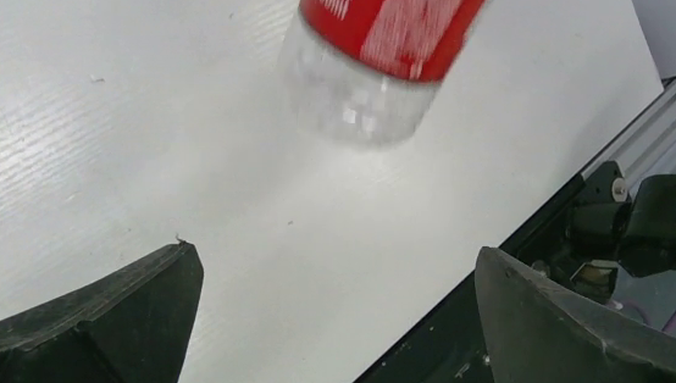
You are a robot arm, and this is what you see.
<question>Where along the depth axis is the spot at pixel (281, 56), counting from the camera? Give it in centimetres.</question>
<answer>41.7</answer>
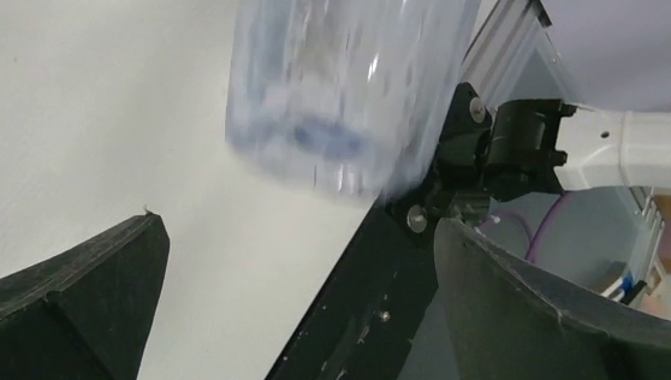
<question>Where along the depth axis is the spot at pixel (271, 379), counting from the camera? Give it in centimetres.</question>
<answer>44.8</answer>
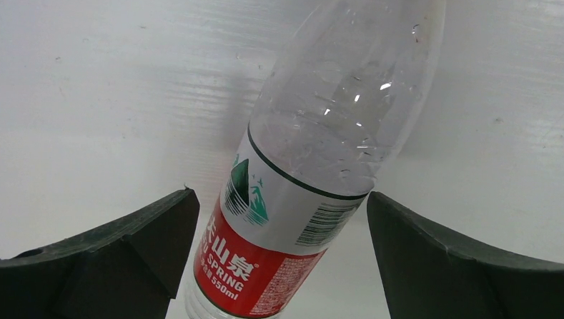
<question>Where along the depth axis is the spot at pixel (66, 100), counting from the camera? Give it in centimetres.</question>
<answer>17.3</answer>
